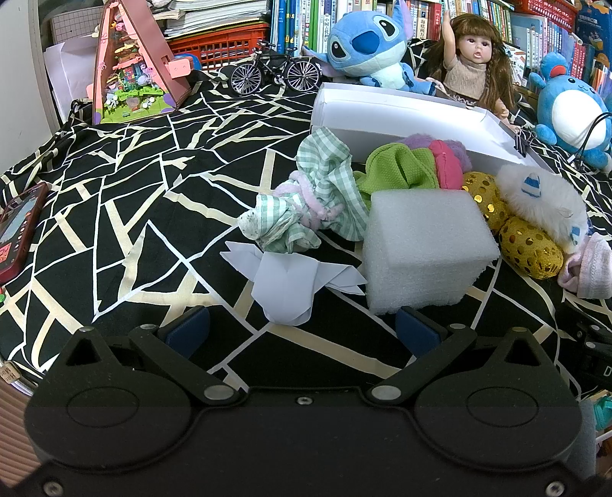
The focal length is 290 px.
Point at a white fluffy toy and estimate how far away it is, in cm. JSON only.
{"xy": [538, 195], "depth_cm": 14.1}
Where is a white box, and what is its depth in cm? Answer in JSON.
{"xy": [368, 118], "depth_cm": 37.4}
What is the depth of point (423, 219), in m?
0.13
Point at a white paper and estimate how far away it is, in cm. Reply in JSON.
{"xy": [285, 280], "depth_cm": 14.3}
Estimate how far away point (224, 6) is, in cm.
39.6
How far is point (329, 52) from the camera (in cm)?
43.2
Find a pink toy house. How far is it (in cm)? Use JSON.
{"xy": [139, 78], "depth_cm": 38.0}
